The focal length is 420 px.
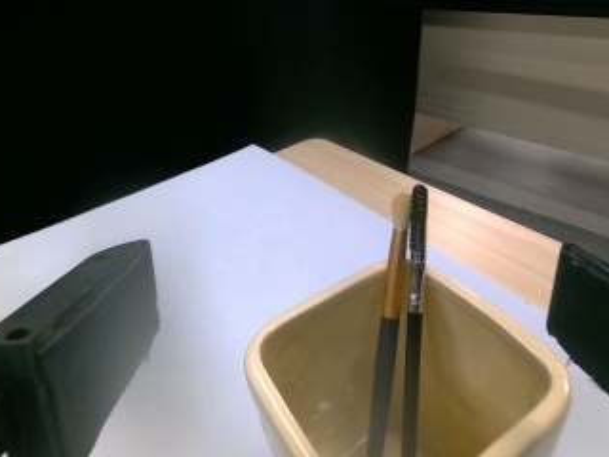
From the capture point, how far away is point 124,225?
435 millimetres

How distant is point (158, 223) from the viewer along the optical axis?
43.0cm

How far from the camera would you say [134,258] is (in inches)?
2.96

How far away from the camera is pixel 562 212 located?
1.40 m

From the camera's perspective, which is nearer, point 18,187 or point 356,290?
point 356,290

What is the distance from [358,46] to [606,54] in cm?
67.3

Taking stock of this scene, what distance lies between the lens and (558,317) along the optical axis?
84 mm

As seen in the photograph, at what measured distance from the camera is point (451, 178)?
168.1 centimetres

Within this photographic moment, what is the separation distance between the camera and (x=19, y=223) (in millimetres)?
704

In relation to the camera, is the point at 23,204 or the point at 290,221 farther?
the point at 23,204

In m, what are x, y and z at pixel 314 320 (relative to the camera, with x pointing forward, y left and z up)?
(0.159, -0.004, -0.035)

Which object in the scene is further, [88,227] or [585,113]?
[585,113]

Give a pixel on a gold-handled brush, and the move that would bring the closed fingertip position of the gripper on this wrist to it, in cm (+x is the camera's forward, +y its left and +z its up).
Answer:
(392,277), offset (4.7, -2.2, -1.3)

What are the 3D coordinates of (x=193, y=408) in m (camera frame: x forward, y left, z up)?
(0.251, 0.067, -0.109)

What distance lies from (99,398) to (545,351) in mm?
123

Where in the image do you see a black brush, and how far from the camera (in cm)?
(417, 237), 15.6 cm

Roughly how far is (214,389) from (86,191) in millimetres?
611

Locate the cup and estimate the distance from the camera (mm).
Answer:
[294, 337], 156 mm

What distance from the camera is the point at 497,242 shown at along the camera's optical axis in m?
0.37

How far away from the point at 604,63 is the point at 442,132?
2.920 feet
